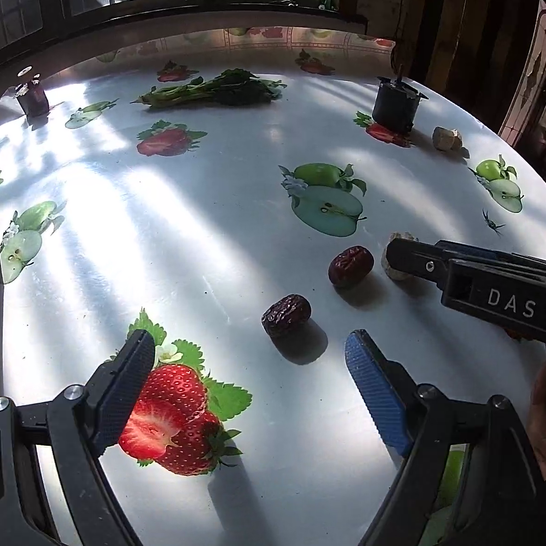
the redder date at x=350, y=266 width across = 22 mm.
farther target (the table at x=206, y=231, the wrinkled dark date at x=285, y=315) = The table.
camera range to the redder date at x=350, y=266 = 162 mm.
